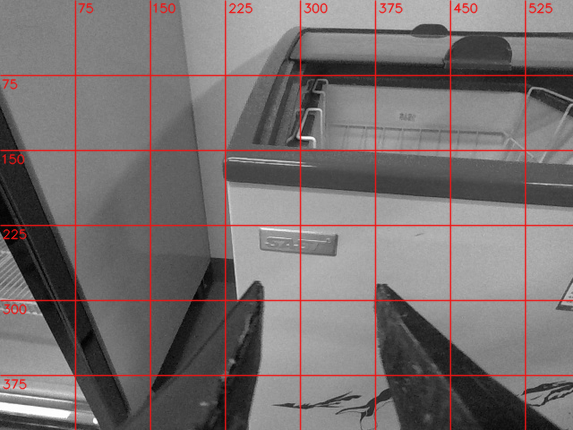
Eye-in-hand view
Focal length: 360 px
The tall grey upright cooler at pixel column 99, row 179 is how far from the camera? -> 57.4 centimetres
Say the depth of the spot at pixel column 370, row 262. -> 33.5 centimetres
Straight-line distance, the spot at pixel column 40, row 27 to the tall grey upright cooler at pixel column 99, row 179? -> 21.9 centimetres
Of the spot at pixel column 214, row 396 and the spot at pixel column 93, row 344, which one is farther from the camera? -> the spot at pixel column 93, row 344
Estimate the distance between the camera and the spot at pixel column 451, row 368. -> 6.8 centimetres
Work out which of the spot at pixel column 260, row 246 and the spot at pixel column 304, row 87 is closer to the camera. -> the spot at pixel column 260, row 246
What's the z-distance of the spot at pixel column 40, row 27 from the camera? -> 44.0 centimetres
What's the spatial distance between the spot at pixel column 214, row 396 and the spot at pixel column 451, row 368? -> 4.5 centimetres
